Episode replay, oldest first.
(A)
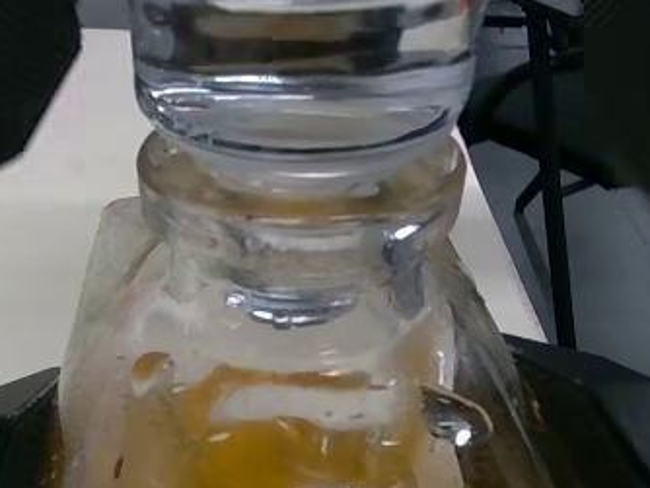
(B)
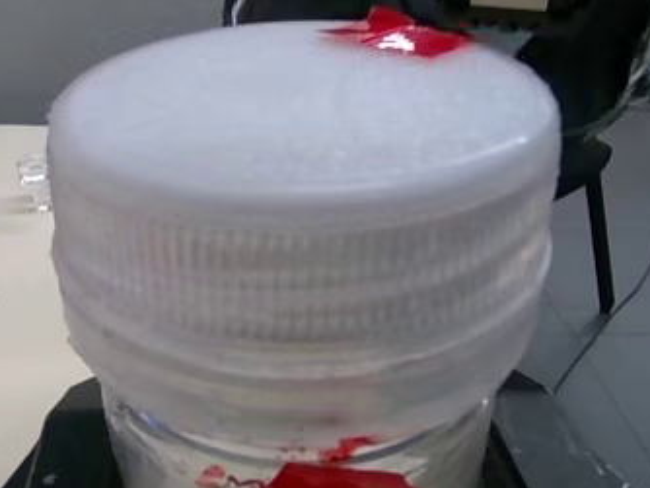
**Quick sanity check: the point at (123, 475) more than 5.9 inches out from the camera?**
No

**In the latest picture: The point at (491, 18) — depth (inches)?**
7.5

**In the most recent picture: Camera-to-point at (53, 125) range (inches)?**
2.2

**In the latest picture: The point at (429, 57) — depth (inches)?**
2.6

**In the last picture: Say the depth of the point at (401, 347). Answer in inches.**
2.1

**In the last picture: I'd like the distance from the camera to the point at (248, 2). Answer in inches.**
5.8

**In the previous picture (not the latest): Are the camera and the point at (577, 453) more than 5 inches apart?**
No

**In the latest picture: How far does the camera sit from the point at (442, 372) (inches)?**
2.2

